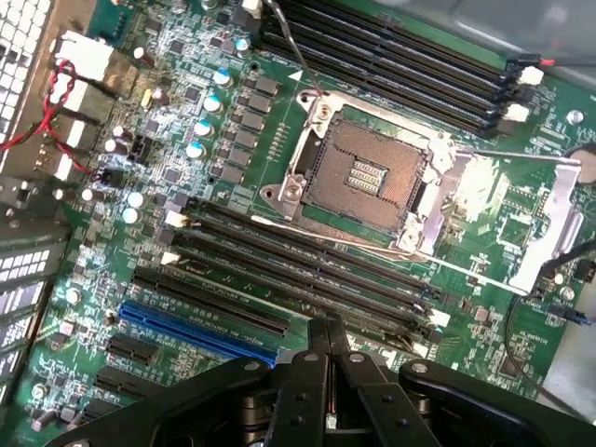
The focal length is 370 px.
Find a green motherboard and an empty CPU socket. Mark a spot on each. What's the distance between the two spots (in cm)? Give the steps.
Green motherboard: at (187, 140), depth ≈ 20.2 cm
Empty CPU socket: at (368, 171), depth ≈ 20.4 cm
Gap in the image plane ≈ 10.2 cm
Depth gap = 20.4 - 20.2 = 0.2 cm
Total distance = √(gap in the image plane² + depth gap²) = √(10.2² + 0.2²) = 10.2 cm
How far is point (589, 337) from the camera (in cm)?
20.9
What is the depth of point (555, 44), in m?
0.18
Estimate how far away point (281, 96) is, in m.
0.20
